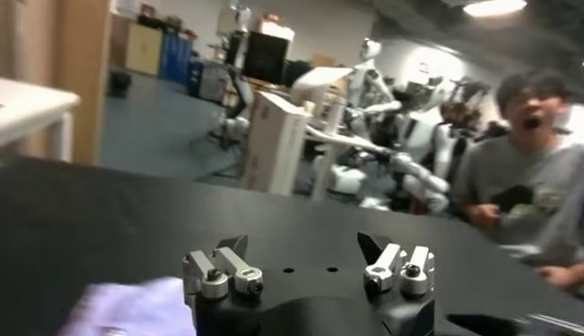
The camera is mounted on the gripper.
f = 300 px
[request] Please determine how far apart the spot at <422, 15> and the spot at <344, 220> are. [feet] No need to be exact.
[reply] Somewhere around 24 feet.
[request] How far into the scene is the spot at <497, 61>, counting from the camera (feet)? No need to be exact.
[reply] Close to 20 feet.
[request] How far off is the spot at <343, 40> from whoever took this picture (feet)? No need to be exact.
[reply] 22 feet or so.
